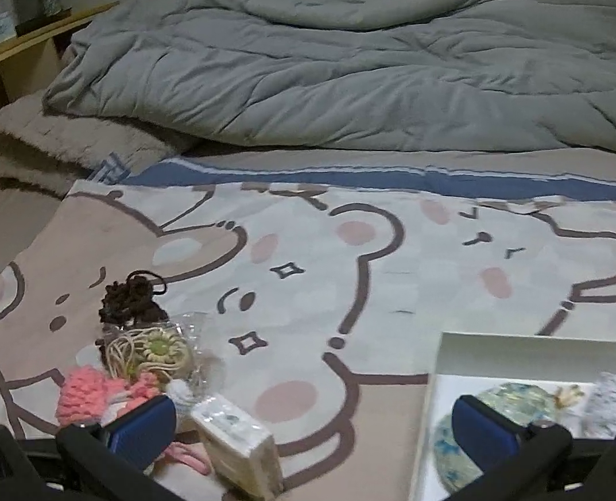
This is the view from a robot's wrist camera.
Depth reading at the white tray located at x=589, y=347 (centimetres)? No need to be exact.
28 cm
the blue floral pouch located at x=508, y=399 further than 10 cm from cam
Yep
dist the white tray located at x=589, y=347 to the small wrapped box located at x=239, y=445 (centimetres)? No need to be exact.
27 cm
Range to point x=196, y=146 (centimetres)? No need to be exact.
83 cm
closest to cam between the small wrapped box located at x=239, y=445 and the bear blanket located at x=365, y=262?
The small wrapped box
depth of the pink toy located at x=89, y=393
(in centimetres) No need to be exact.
30 cm
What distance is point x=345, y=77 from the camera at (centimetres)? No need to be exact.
72 cm
